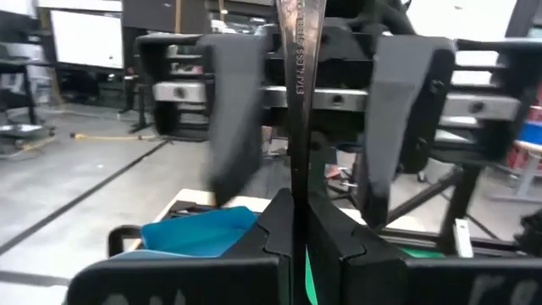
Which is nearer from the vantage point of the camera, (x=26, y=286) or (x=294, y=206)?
(x=294, y=206)

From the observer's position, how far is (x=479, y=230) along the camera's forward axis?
244.3 cm

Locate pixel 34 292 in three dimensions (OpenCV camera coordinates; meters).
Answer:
(-1.227, 0.705, 1.393)

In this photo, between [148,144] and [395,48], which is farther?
[148,144]

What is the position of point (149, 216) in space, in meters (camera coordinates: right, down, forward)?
(-0.972, 0.480, 2.135)

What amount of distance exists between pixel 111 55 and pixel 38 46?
134.0 centimetres

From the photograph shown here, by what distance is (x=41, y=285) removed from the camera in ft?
4.712

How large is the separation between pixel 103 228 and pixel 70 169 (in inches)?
47.24

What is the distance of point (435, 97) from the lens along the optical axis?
0.121 metres

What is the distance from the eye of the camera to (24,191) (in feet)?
7.421

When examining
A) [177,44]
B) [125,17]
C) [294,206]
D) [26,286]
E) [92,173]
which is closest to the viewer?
[294,206]

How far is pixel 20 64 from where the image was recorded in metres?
2.955

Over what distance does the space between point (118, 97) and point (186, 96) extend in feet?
17.575

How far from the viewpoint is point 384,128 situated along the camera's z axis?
11.3 cm

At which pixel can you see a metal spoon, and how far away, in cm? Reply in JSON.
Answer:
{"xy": [298, 101], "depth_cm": 8.6}

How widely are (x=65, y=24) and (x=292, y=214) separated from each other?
5656 mm

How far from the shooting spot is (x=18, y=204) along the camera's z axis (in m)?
2.077

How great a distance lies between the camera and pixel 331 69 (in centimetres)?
13.9
